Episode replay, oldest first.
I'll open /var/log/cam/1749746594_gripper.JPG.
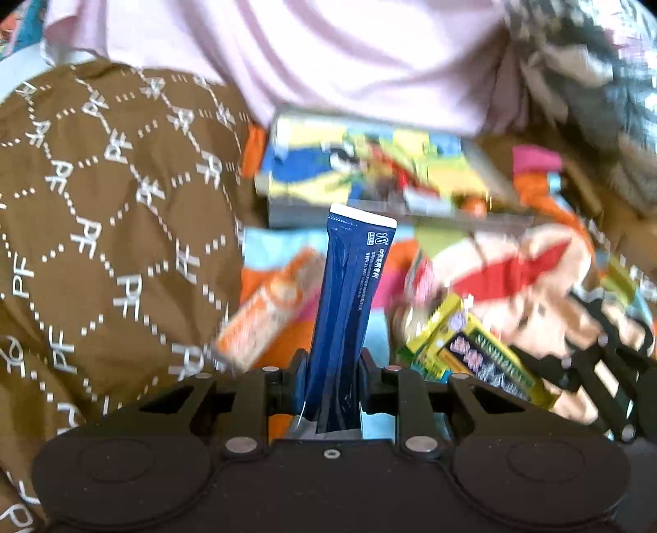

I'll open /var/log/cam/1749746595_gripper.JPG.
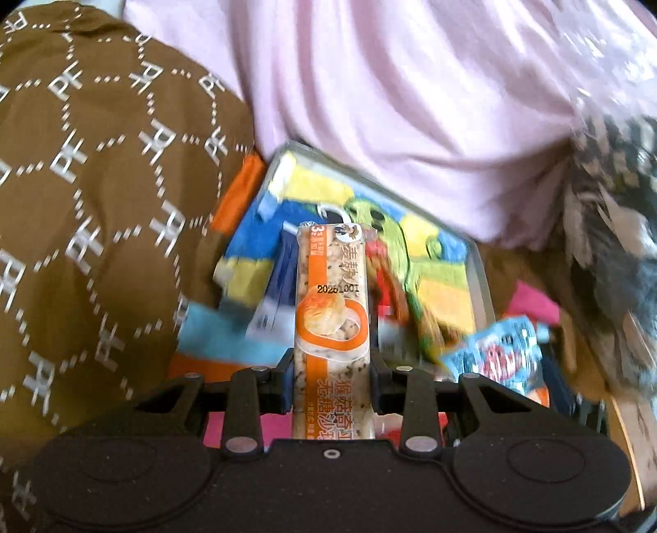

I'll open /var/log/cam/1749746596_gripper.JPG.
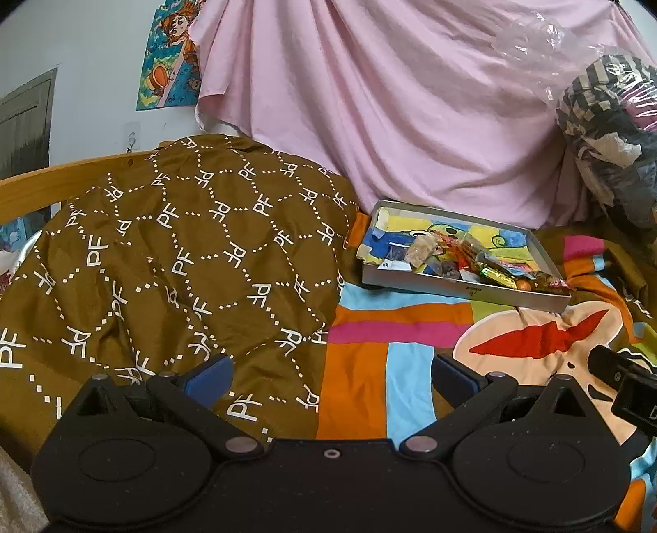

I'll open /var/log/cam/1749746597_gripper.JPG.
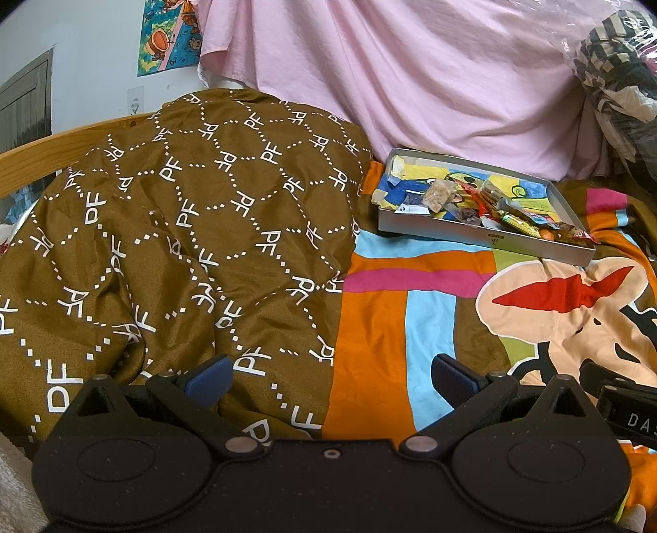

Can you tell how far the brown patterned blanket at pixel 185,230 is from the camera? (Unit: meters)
0.317
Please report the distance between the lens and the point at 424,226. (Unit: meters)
0.406
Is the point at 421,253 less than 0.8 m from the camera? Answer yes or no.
yes
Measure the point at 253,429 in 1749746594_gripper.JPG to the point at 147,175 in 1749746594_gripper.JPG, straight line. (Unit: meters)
0.270
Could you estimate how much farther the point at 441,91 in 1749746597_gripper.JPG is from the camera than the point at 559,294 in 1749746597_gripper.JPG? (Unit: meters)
0.164
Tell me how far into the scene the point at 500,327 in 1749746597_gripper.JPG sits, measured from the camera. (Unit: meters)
0.331
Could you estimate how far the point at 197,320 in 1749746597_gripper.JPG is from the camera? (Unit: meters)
0.226
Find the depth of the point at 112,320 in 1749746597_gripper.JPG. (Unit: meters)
0.189
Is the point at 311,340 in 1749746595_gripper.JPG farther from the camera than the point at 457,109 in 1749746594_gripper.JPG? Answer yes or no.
no
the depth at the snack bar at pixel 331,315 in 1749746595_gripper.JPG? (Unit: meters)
0.131
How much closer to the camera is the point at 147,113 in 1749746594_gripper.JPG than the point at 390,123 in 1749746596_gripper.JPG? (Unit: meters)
0.338
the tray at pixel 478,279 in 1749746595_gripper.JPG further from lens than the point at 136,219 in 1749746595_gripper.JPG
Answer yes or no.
yes
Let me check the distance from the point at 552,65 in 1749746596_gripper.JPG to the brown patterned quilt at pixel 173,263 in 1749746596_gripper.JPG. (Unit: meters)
0.859
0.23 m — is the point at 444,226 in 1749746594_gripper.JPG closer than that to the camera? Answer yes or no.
no
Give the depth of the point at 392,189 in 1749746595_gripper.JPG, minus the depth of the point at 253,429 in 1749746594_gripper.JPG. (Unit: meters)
0.376
